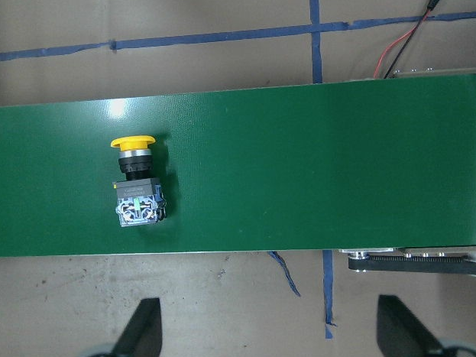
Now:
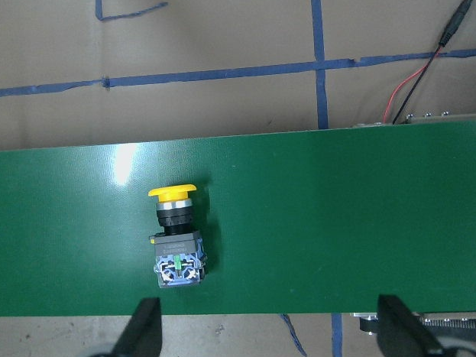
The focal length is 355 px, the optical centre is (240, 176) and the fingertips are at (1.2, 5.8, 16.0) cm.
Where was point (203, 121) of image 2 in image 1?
[204, 81]
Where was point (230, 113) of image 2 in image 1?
[230, 74]
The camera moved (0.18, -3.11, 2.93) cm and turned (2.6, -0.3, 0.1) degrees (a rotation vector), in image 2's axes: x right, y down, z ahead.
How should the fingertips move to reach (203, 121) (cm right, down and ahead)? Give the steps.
Same point in image 1: (204, 81)
Lens distortion: small
Corrected for the turn = (204, 81) rotated by (-2.6, 0.3, -0.1) degrees = (206, 98)
Disparity in y = 98 - 121 = -23 px
Pixels from centre = 98 - 176 = -78 px
Depth = (focal length · move down - pixels from centre · move ahead) / disparity = (355 · (-3.11) - (-78) · 2.93) / (-23) = (-1104.05 - (-228.54)) / (-23) = -875.51 / (-23) = 38.1 cm
Right of the camera = (x - centre x) · depth / focal length = (203 - 240) · 38.1 / 355 = -4.0 cm
Down from the camera = (y - centre y) · depth / focal length = (121 - 176) · 38.1 / 355 = -5.9 cm
From the fingertips = (right, down, depth) - fingertips = (-4.0, -5.9, 38.1) - (1.2, 5.8, 16.0) = (-5.2, -11.7, 22.1) cm
Between the fingers? no
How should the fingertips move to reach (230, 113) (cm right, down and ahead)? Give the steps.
Same point in image 1: (230, 74)
Lens distortion: small
Corrected for the turn = (230, 74) rotated by (-2.6, 0.3, -0.1) degrees = (232, 91)
Disparity in y = 91 - 113 = -22 px
Pixels from centre = 91 - 176 = -85 px
Depth = (focal length · move down - pixels from centre · move ahead) / disparity = (355 · (-3.11) - (-85) · 2.93) / (-22) = (-1104.05 - (-249.05)) / (-22) = -855 / (-22) = 38.9 cm
Right of the camera = (x - centre x) · depth / focal length = (230 - 240) · 38.9 / 355 = -1.1 cm
Down from the camera = (y - centre y) · depth / focal length = (113 - 176) · 38.9 / 355 = -6.9 cm
From the fingertips = (right, down, depth) - fingertips = (-1.1, -6.9, 38.9) - (1.2, 5.8, 16.0) = (-2.3, -12.7, 22.9) cm
Between the fingers? no
